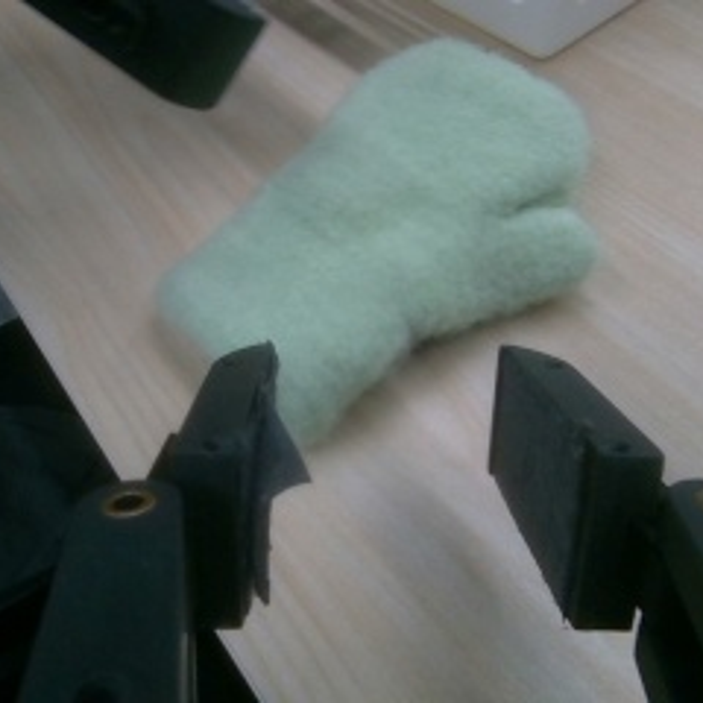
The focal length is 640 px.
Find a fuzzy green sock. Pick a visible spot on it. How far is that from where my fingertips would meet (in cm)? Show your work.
Where the fingertips would meet: pixel (377, 388), depth ≈ 11.2 cm
Fuzzy green sock: pixel (411, 229), depth ≈ 14.1 cm
Ahead = object depth - fingertip depth = 14.1 - 11.2 = 2.9 cm
Right of the fingertips ≈ 1.0 cm
Down from the fingertips ≈ -3.3 cm
Total distance = √(ahead² + right² + down²) = √(2.9² + 1.0² + (-3.3)²) = 4.5 cm
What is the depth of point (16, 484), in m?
0.259
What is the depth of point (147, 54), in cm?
11.8
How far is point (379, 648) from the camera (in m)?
0.119
